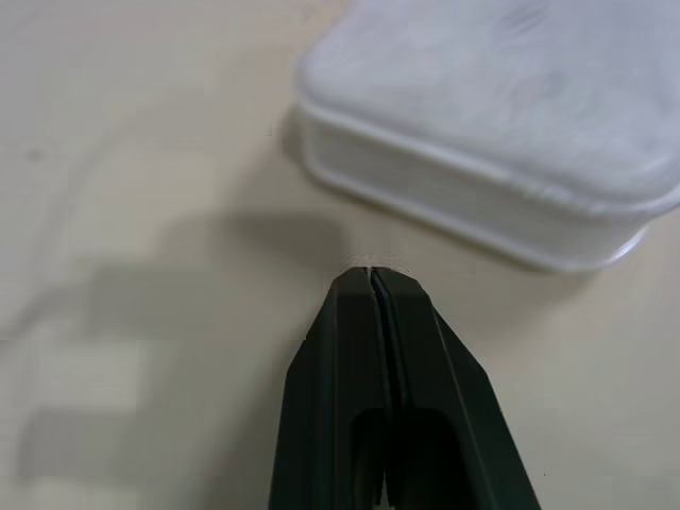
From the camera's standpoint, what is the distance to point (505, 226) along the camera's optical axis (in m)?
0.10

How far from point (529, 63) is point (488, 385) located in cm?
7.5

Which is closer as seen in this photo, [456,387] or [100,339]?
[456,387]

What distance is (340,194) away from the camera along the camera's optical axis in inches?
4.48

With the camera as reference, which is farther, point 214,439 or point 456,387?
point 214,439

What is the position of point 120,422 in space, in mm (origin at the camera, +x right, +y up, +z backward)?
(-48, -37, -91)

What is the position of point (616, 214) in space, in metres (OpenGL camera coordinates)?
(0.055, 0.009, -0.082)

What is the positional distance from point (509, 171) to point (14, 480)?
4.81 inches

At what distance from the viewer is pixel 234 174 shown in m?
0.12

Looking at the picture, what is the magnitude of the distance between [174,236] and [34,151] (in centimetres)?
6.6

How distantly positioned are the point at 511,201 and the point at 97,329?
10.3 centimetres

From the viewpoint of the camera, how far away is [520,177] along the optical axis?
0.276 feet

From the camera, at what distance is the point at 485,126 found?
8.8 centimetres

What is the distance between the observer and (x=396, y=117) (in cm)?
9.2

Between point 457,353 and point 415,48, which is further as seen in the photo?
point 415,48

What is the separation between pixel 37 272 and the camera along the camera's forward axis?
113 millimetres

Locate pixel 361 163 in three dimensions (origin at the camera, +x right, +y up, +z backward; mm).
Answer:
(5, 23, -103)

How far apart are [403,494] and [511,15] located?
11.1 cm

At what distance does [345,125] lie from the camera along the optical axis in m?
0.10

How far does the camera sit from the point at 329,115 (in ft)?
0.32

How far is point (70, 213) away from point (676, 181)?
150 mm
